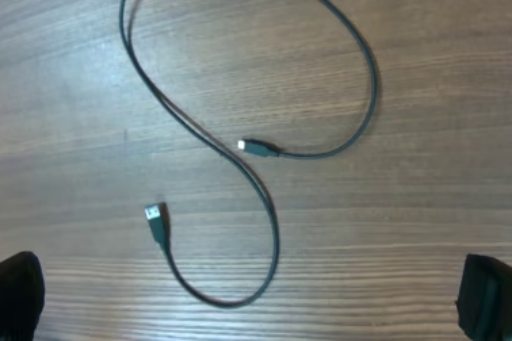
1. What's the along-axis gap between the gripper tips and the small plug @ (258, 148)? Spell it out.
Twenty-eight centimetres
